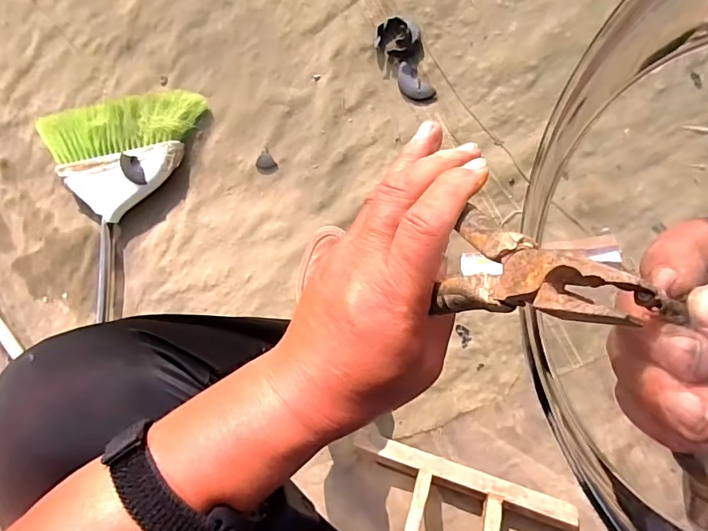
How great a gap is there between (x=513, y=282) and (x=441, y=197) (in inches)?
2.06

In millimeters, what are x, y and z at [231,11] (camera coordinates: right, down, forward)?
(-191, -395, 708)

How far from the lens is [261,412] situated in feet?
0.752

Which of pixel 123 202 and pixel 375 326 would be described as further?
pixel 123 202

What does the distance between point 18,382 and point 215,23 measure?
62.7cm

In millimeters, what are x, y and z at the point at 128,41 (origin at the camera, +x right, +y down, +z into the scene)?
(-374, -372, 754)

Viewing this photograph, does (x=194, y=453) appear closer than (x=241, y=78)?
Yes

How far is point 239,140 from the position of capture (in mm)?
729

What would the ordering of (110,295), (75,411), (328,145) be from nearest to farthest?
(75,411) < (328,145) < (110,295)

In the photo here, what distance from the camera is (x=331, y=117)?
0.692 metres

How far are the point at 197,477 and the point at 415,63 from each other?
2.000 ft

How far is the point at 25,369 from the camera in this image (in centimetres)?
28.8

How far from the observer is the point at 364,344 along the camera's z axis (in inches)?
8.32

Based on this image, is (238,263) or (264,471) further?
(238,263)

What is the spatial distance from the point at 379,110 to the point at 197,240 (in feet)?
1.199

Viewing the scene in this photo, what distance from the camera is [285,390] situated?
0.759ft

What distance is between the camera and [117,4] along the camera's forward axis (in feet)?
2.442

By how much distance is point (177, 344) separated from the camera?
1.166ft

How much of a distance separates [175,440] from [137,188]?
61.7 centimetres

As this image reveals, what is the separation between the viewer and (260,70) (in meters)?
0.705

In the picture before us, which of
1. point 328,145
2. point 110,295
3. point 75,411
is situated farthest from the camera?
point 110,295

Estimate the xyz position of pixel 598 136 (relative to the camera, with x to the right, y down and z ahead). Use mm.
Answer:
(312, -165, 581)

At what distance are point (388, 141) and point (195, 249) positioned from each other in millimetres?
366
